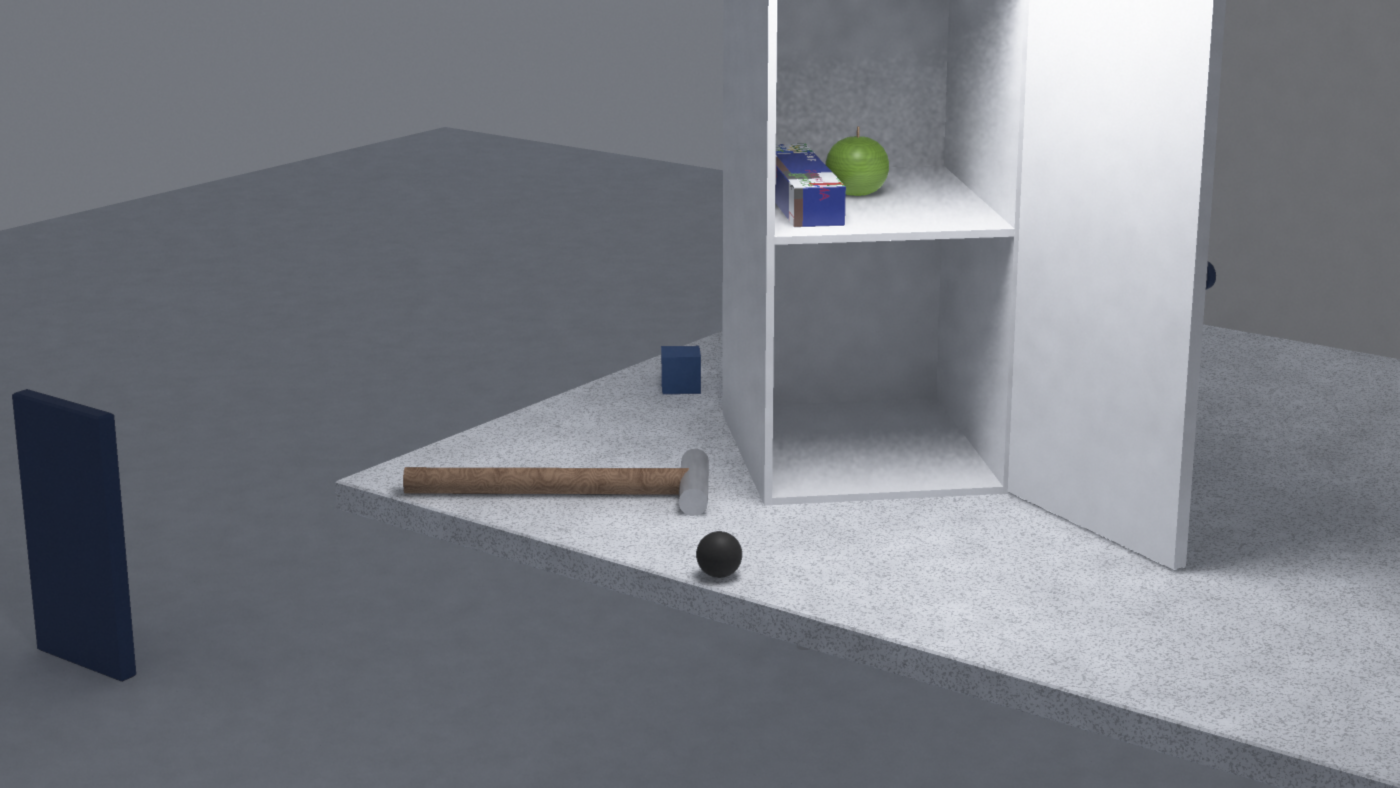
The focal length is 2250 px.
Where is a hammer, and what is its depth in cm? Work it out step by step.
Location: (570, 481)
Edge pixels: (403, 482), (708, 482)
Apparent size = 708 - 403 = 305 px
True size ≈ 28.6 cm
Depth = focal length · true size / apparent size = 2250 · 28.6 / 305 = 211.0 cm
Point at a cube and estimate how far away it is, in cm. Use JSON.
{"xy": [681, 369], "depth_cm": 239.8}
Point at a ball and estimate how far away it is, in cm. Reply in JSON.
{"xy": [719, 554], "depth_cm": 190.2}
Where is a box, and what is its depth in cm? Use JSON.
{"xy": [807, 188], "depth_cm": 203.3}
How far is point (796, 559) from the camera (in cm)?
196.3
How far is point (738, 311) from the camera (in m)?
2.20
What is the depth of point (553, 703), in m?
3.78
